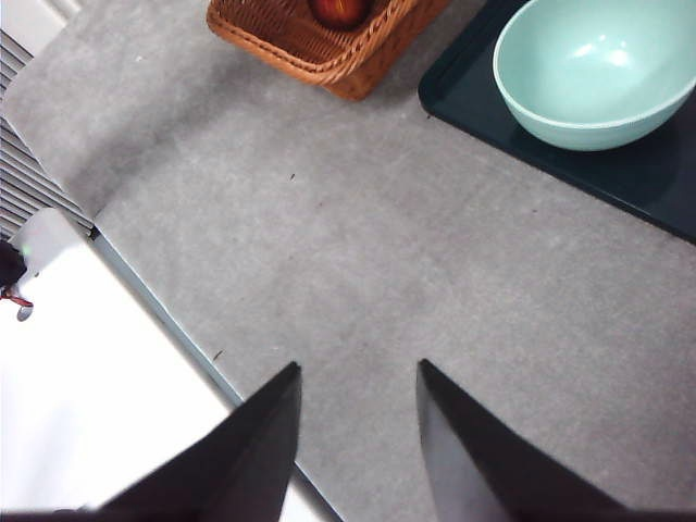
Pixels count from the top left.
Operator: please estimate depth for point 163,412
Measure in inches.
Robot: Roughly 14.5 in.
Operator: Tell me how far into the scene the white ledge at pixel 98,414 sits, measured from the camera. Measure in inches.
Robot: Roughly 15.3 in.
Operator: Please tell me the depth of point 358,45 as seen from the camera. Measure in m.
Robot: Roughly 0.361 m.
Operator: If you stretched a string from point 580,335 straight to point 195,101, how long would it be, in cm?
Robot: Roughly 42.1 cm.
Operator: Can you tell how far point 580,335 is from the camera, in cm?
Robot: Roughly 28.8 cm.
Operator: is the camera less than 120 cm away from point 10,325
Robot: Yes.
